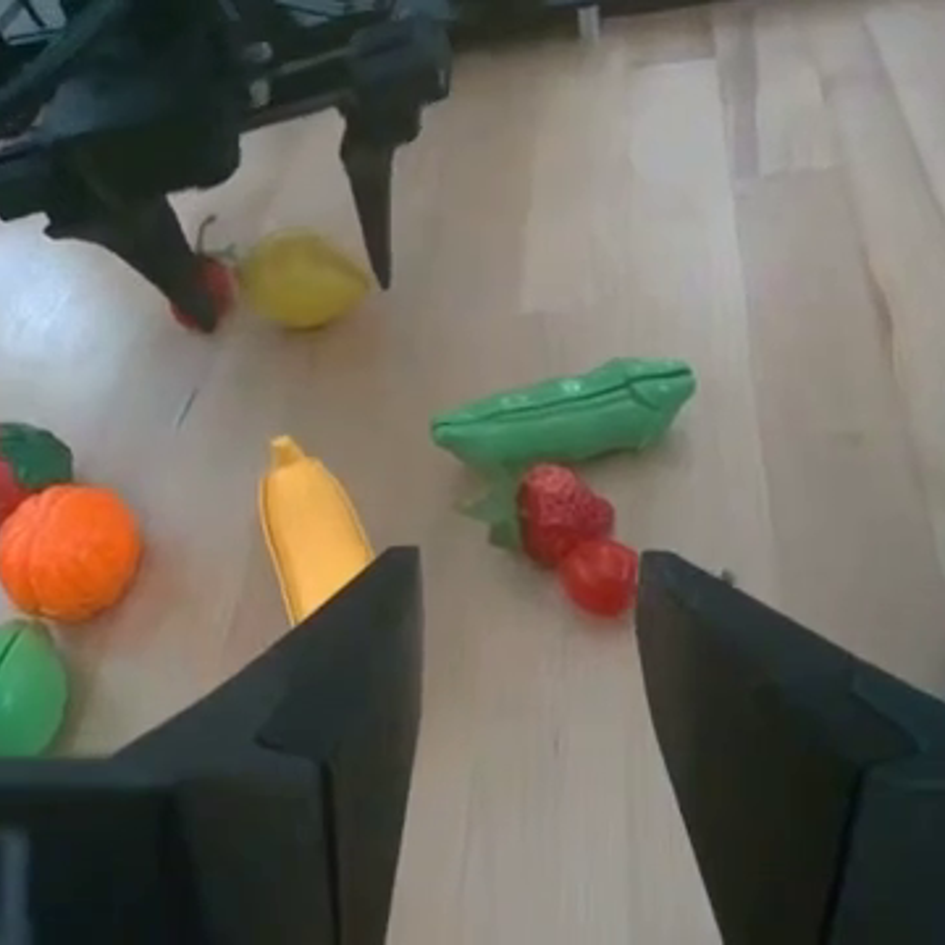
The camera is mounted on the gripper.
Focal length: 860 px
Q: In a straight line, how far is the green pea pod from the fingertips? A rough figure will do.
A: Approx. 20 centimetres
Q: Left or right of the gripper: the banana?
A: Left
